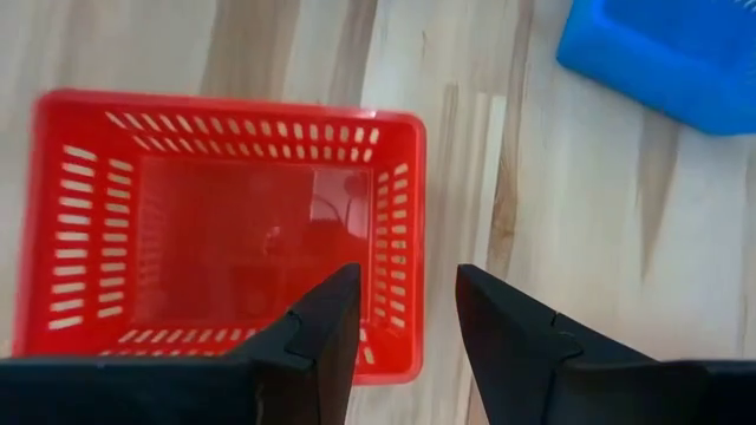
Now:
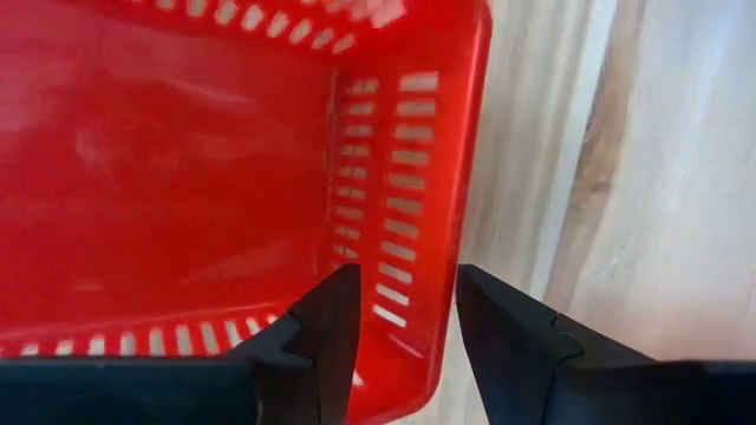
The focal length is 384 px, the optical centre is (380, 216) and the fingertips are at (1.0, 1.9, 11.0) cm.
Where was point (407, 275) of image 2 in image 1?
[403, 290]
